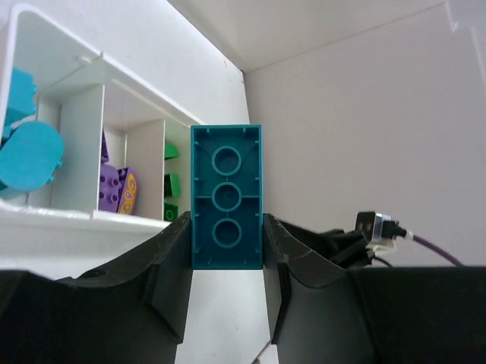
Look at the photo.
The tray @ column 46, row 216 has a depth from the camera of 7.5 in.
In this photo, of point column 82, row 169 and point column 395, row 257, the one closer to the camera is point column 82, row 169.
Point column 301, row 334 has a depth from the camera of 2.5 in.
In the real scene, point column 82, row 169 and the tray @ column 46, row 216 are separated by 3.2 in, point to point.
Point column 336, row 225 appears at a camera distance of 29.5 in.
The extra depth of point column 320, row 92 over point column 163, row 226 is 19.8 in.
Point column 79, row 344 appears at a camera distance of 1.9 in.
